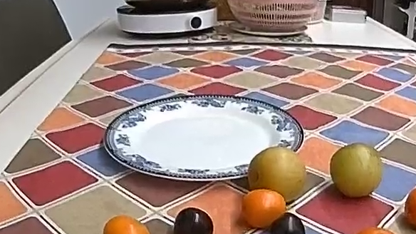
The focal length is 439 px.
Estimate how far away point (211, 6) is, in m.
1.031
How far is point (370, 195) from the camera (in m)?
0.370
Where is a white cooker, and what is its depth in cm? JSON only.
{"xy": [167, 19], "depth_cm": 95.8}
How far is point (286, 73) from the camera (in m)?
0.714
